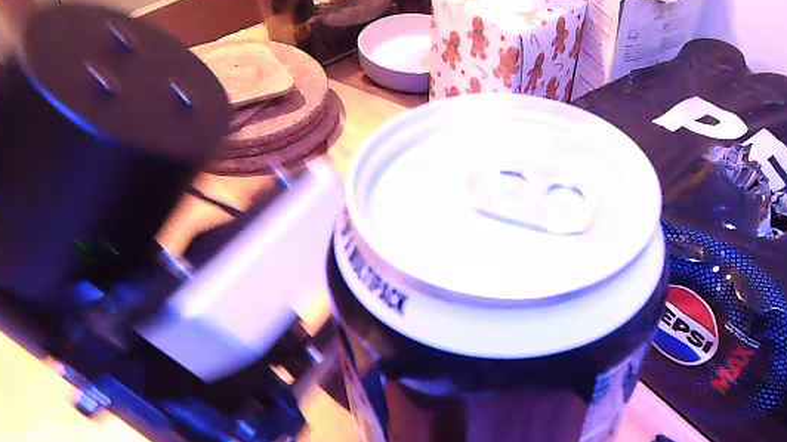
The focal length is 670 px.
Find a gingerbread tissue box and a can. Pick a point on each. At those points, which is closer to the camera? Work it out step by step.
Gingerbread tissue box: pixel (487, 48), depth ≈ 62.0 cm
Can: pixel (497, 272), depth ≈ 10.7 cm
Depths: 10.7 < 62.0
Closer to the camera: can
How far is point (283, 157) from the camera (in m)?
0.653
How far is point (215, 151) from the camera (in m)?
0.196
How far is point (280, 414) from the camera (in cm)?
23.8
